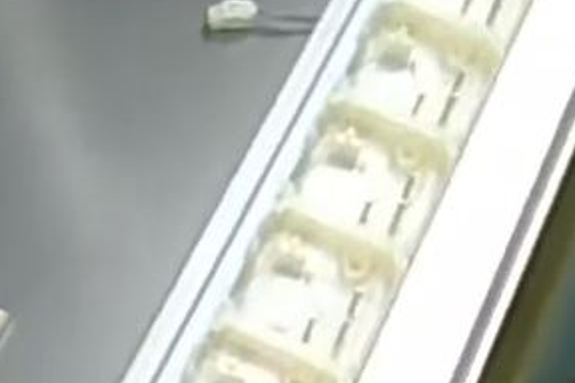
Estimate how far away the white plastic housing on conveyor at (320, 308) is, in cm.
47.9
